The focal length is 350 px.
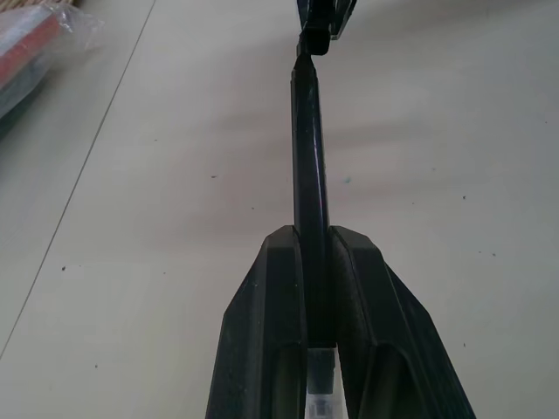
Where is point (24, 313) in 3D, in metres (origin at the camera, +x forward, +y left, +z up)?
(0.220, 0.165, -0.067)

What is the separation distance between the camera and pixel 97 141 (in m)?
0.291

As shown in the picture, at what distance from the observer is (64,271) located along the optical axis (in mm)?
229

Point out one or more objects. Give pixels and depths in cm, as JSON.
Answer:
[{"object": "marker", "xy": [310, 175], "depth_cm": 9.9}]

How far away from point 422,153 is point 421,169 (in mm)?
12

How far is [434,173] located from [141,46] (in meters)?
0.312

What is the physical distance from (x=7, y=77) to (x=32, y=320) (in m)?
0.212

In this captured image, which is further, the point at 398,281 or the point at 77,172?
the point at 77,172

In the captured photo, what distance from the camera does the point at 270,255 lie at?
7.6cm

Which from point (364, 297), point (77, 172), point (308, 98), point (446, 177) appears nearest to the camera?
point (364, 297)

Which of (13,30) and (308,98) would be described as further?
(13,30)

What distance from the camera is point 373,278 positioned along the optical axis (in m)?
0.069

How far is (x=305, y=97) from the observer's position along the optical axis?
110mm

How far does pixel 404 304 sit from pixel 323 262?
0.024m

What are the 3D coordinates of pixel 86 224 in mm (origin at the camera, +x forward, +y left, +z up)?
(245, 138, -10)

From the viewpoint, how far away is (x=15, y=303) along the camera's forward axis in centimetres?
22.7

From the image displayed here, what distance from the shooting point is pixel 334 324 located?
81 mm

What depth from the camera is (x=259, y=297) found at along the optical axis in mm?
67
